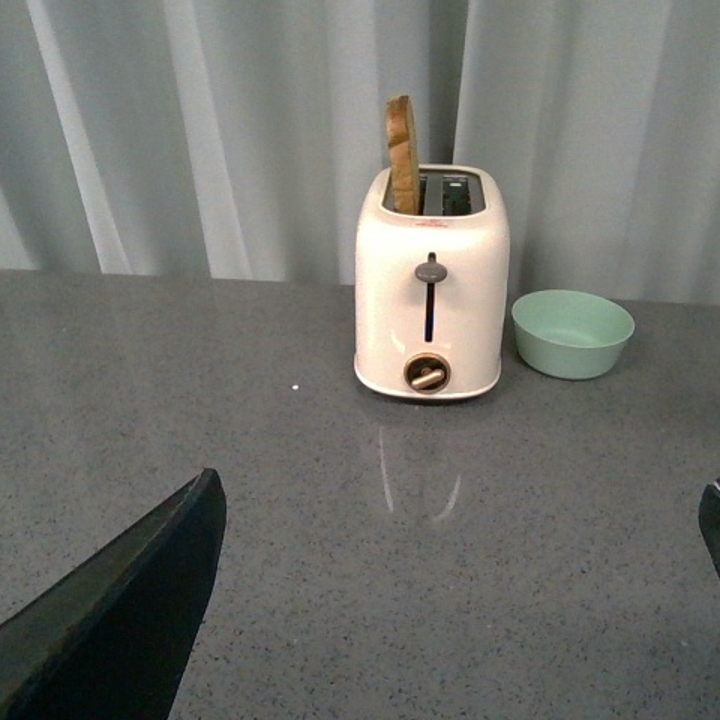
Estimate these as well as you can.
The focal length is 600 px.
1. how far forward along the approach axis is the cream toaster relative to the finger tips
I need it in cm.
34.6 cm
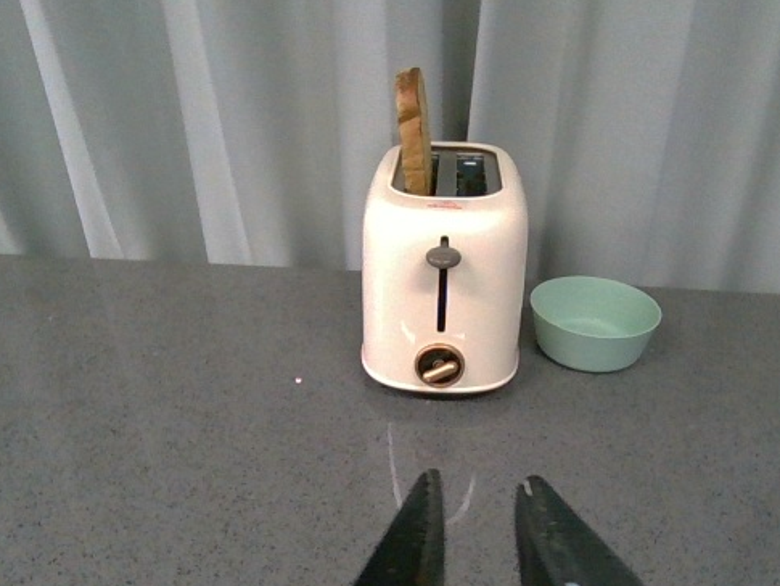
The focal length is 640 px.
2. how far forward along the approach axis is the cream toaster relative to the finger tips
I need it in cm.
34.2 cm
